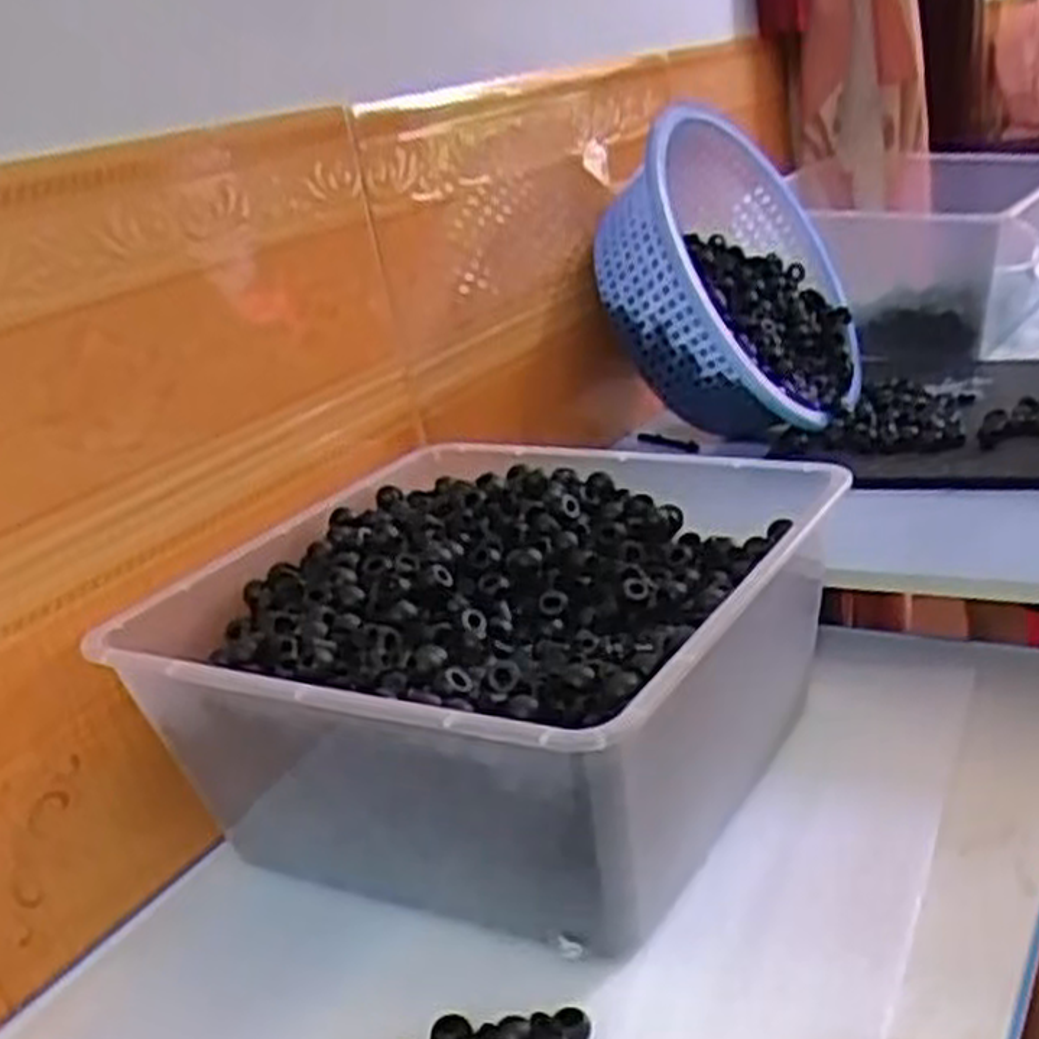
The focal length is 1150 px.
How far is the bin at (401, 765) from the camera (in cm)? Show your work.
Edge pixels: (81, 644), (817, 644)
Real span ≈ 39.9 cm
Apparent span = 817 - 81 = 736 px
Depth = focal length · real span / apparent span = 1150 · 39.9 / 736 = 62.3 cm
